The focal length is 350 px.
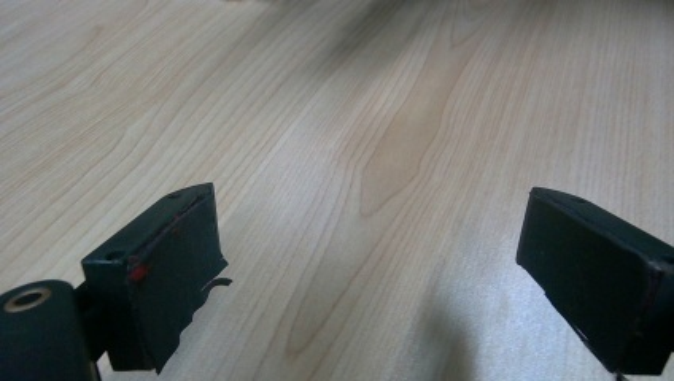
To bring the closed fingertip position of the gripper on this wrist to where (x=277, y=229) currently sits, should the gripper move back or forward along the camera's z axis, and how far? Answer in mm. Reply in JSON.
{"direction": "forward", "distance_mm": 28}

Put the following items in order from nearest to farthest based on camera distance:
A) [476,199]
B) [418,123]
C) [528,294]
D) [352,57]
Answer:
[528,294]
[476,199]
[418,123]
[352,57]

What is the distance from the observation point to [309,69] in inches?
7.85

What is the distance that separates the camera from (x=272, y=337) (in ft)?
0.39

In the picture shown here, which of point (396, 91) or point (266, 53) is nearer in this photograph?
point (396, 91)

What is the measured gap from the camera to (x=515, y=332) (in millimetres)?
115

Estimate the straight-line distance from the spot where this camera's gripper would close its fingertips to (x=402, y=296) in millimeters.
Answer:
35

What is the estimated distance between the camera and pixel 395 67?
197 millimetres

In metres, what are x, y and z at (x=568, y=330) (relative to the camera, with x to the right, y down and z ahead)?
(0.078, 0.047, 0.115)

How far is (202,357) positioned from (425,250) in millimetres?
88

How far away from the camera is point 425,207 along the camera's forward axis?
14.4cm

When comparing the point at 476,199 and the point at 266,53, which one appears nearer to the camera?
the point at 476,199

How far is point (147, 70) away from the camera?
0.672ft

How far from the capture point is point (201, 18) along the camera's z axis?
0.772 ft

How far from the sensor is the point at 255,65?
0.20 metres

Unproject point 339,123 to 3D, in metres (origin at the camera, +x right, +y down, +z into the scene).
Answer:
(0.001, -0.034, 0.174)

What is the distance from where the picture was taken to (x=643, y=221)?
0.448ft

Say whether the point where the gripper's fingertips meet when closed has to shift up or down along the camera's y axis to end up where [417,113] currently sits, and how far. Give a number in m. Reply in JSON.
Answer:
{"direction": "up", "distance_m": 0.047}

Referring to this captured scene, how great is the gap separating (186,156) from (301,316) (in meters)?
0.10

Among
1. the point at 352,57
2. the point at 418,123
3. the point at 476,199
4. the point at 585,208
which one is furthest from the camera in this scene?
the point at 352,57

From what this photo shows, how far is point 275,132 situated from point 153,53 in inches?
4.34

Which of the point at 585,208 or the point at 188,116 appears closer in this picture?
the point at 585,208

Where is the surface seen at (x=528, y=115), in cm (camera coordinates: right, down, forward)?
(9.6, -3.8, 17.2)

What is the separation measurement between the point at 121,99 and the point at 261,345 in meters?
0.16

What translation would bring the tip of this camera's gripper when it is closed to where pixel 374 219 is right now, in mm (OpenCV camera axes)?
(6, 4, 28)

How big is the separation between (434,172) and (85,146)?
6.74 inches

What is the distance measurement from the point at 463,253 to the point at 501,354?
0.04 meters
